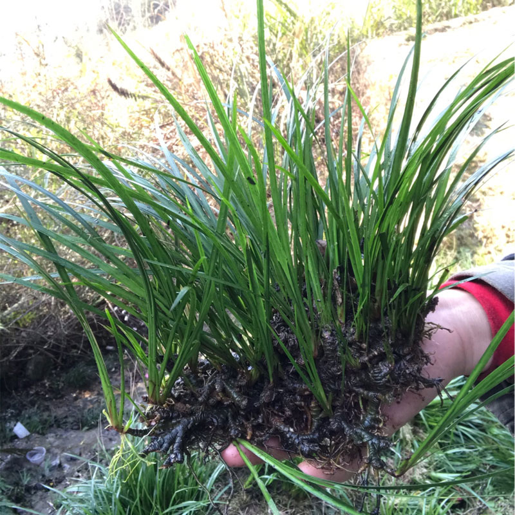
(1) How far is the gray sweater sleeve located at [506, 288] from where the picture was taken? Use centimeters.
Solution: Its depth is about 42.3 centimeters.
